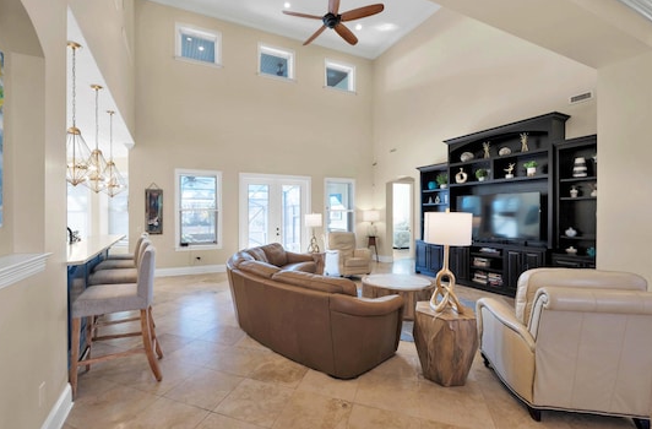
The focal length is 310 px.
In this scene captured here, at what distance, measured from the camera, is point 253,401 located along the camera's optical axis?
2.17m

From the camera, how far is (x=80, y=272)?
2685 millimetres

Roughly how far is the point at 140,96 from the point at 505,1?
6532mm

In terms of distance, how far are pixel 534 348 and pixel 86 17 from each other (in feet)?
13.7

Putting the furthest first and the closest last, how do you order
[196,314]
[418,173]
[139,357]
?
1. [418,173]
2. [196,314]
3. [139,357]

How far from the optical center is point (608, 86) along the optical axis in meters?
2.72

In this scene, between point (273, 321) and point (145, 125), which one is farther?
point (145, 125)

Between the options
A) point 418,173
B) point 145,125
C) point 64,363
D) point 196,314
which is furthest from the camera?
point 418,173

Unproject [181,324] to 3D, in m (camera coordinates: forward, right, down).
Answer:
(3.59, -1.74, 1.31)

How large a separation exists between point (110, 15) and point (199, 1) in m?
3.74

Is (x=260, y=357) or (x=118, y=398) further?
(x=260, y=357)

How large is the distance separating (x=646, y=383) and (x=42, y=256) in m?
3.55

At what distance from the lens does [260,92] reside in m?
7.44

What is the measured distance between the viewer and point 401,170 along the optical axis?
8060 mm

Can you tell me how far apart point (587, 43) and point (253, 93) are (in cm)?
635

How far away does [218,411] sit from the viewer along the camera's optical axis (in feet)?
6.70

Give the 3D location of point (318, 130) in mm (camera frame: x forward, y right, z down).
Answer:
(8223, -253, -2210)

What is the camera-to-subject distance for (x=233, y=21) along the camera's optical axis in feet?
23.2

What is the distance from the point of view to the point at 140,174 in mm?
6202

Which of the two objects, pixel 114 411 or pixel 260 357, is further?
pixel 260 357

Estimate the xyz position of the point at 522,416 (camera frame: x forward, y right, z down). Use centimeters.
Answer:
(215, 128, 133)

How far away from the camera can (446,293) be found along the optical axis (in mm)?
2556

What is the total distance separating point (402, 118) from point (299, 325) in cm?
681
